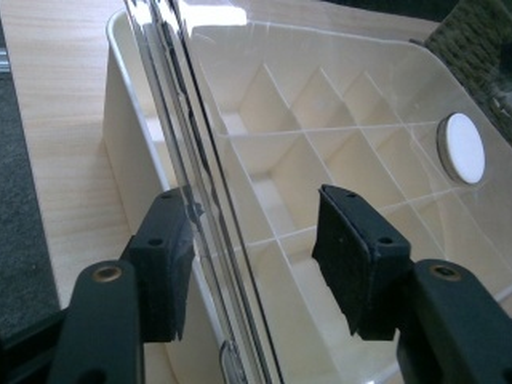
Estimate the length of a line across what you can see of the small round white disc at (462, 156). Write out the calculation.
Real span ≈ 5.7 cm
Opposite edges: (453, 116), (469, 182)
Span in the image = √((469 - 453)² + (182 - 116)²) = 68 px
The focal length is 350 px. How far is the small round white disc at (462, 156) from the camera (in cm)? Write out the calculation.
Distance = focal length · real span / span in the image = 350 · 5.7 / 68 = 29.3 cm
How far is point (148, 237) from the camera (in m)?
0.076
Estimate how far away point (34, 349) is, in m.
0.060
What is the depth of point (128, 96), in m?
0.148
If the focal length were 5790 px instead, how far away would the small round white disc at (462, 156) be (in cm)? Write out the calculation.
Distance = focal length · real span / span in the image = 5790 · 5.7 / 68 = 485.3 cm
